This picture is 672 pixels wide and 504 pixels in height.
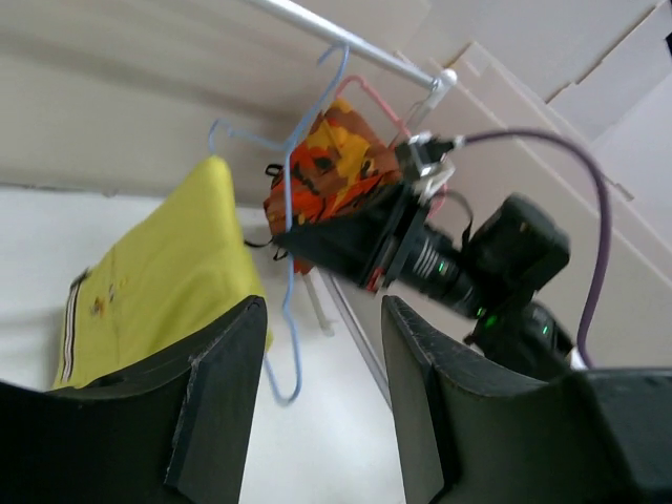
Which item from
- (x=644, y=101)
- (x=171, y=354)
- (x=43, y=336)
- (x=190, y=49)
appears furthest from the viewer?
(x=644, y=101)

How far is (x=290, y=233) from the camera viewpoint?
1.147 ft

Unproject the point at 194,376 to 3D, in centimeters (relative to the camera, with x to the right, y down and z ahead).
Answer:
(-2.7, 2.2, 7.8)

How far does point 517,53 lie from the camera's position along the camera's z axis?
1.014 metres

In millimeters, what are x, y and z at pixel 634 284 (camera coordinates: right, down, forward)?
(440, 39, 604)

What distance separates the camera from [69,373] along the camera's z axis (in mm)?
495

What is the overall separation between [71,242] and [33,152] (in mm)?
153

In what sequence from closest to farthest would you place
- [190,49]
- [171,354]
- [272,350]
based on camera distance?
1. [171,354]
2. [190,49]
3. [272,350]

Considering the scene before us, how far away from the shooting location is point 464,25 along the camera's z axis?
0.863 metres

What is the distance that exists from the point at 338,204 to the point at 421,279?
0.360 m

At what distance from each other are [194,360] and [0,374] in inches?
22.87

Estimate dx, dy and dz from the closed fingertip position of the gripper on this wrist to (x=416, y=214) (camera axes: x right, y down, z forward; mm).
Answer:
(70, -52, 194)

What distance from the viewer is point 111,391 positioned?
6.4 centimetres

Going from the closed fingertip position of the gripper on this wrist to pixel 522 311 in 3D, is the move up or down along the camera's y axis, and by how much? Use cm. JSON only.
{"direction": "down", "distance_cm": 3.0}

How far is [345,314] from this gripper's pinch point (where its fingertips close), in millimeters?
827

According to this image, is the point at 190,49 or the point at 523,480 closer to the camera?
the point at 523,480

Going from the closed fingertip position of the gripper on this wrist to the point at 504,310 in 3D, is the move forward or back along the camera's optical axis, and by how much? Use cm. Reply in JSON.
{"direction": "forward", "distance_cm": 20.6}

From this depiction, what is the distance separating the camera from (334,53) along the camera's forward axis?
0.776 metres

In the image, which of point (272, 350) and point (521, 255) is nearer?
point (521, 255)

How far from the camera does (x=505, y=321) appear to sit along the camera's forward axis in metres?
0.352

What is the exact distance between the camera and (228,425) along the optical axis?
9.9 centimetres

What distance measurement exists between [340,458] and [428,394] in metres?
0.712

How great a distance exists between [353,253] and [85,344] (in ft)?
1.199

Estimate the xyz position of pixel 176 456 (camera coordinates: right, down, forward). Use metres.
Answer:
(-0.027, 0.033, 0.068)

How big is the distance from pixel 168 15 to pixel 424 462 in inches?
27.19

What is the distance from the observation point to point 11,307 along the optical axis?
0.552 metres
